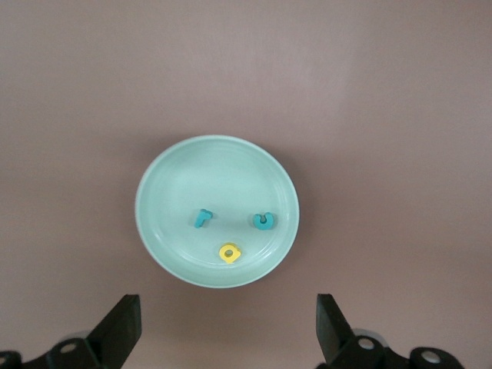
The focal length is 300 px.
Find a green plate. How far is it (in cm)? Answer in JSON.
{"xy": [224, 176], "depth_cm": 36.9}
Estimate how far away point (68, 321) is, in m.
0.430
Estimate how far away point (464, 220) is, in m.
0.392
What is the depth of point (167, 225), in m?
0.383
